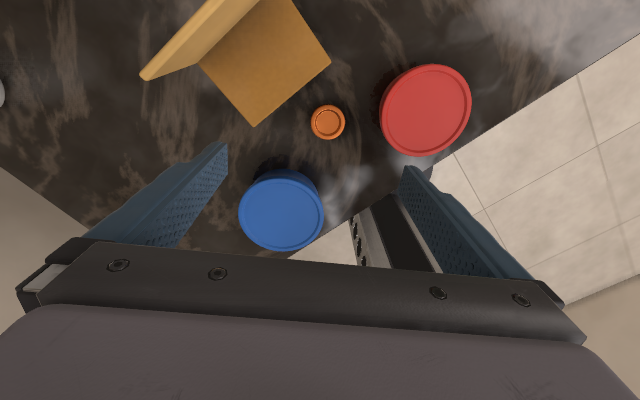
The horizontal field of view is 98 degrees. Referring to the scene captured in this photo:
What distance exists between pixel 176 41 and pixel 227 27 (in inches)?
3.14

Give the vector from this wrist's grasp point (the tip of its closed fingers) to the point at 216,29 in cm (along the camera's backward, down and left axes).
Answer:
(1.1, -9.7, 7.0)

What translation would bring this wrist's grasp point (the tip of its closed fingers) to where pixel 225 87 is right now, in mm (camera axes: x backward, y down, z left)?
(-58, -84, 87)

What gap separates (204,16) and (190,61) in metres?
0.080

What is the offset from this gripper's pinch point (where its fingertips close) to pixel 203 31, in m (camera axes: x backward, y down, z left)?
(0.035, -0.081, 0.069)

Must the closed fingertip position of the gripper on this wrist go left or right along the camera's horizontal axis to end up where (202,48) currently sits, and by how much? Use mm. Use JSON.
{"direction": "left", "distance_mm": 88}

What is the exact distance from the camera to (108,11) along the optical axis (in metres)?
0.276

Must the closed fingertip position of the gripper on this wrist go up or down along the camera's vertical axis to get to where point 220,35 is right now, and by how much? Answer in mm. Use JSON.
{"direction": "up", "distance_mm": 112}

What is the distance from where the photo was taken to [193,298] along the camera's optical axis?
0.063 meters

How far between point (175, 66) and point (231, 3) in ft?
0.198

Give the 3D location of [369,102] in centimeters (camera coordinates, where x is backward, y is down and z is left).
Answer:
(-32.2, -11.3, -5.7)

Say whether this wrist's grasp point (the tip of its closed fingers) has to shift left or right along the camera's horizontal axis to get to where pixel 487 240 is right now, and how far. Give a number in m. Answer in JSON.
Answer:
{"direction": "right", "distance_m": 0.078}

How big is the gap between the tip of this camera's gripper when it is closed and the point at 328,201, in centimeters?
17.7

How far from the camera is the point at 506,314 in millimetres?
72

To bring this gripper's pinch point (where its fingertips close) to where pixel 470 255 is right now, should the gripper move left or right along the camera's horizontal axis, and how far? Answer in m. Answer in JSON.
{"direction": "right", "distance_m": 0.067}

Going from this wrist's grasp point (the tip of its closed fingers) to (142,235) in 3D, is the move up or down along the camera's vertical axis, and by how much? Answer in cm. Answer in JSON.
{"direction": "down", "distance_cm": 3.6}

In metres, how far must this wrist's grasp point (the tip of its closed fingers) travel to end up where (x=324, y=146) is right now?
0.145

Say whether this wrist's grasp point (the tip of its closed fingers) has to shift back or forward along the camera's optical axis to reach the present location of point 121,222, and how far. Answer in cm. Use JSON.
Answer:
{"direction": "back", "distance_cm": 10.7}

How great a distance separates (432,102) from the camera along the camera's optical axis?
11.35 inches

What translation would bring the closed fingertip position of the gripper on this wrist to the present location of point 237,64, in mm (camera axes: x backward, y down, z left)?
(-49, -102, 73)
